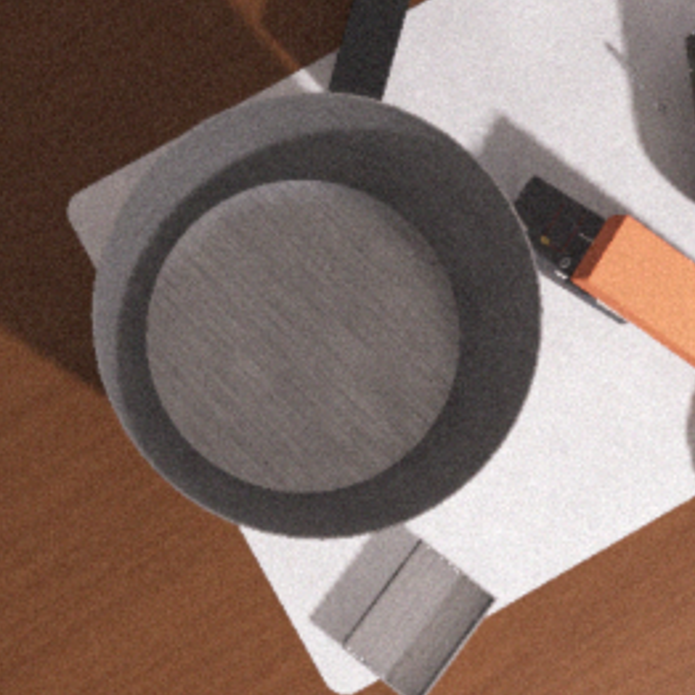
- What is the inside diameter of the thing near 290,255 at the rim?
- 25 centimeters
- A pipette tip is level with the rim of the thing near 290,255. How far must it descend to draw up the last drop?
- 16 centimeters
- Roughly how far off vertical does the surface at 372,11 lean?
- 90°
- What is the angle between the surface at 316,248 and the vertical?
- 90°
